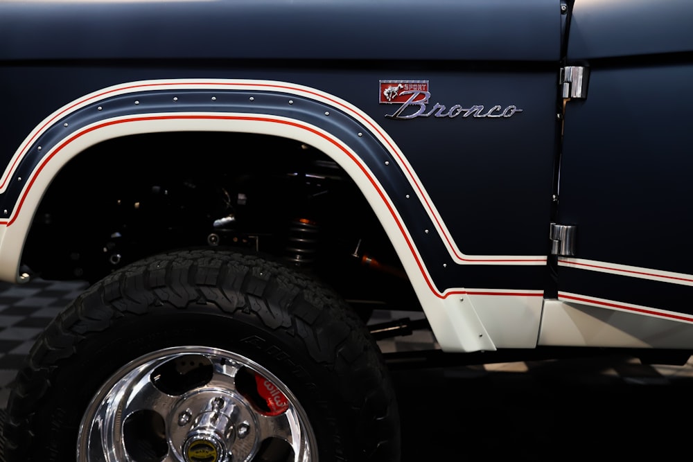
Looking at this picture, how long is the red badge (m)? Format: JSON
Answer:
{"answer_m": 0.09}
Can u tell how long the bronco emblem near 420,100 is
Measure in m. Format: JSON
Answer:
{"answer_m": 0.27}
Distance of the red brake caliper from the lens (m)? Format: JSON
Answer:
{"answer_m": 1.85}
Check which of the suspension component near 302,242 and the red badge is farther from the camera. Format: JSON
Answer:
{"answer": "suspension component"}
